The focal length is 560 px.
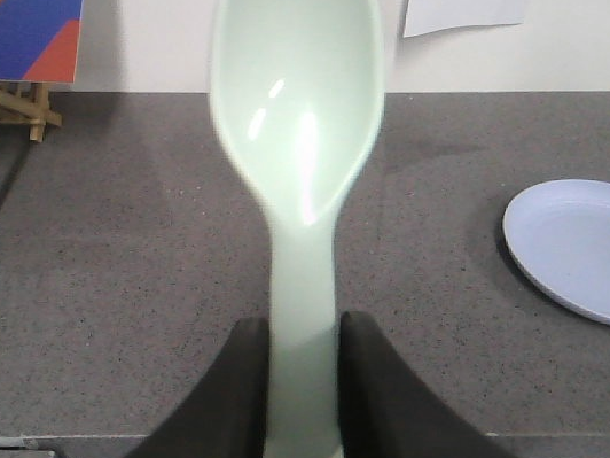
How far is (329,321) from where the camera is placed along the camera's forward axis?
0.366 feet

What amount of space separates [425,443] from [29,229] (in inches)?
26.94

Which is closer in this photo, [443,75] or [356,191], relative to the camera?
[356,191]

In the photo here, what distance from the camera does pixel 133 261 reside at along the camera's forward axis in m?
0.63

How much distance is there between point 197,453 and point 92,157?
76.9cm

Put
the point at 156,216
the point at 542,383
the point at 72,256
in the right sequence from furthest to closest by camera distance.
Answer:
1. the point at 156,216
2. the point at 72,256
3. the point at 542,383

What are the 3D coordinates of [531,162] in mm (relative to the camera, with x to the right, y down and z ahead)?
(307, -90, 773)

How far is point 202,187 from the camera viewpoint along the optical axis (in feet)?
2.39

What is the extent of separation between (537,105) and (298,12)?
0.85m

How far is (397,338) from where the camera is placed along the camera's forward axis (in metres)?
0.55

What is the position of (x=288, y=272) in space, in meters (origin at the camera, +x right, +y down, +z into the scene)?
(-0.003, 0.009, 0.116)

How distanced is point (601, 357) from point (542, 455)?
0.11 m

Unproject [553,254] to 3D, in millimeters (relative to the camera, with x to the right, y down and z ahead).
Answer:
(273, 28, 629)

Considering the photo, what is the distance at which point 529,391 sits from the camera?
510 mm

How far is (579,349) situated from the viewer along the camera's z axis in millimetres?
544

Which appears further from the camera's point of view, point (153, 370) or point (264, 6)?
point (153, 370)

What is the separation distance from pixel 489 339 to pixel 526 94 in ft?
1.70

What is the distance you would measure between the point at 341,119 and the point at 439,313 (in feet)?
1.54

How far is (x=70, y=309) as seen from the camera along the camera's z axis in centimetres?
57.8

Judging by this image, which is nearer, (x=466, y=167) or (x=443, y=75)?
(x=466, y=167)

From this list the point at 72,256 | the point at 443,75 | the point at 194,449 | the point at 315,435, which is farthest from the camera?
the point at 443,75

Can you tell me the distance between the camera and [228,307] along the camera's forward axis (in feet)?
1.90

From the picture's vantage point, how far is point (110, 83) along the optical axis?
91.0 centimetres
